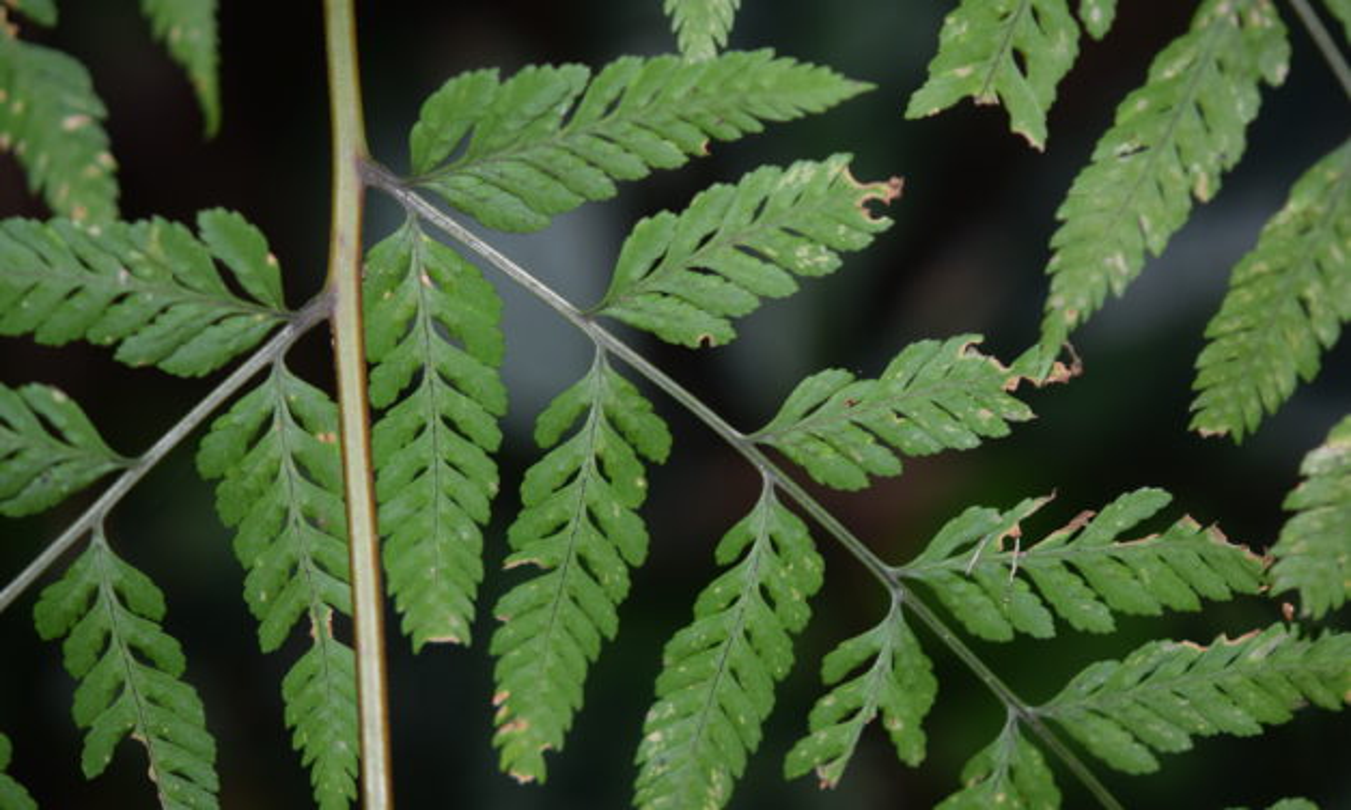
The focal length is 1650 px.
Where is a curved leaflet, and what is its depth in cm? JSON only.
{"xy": [595, 128], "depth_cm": 22.6}
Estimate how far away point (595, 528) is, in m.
0.23
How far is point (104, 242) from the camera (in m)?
0.22
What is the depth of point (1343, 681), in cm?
22.2
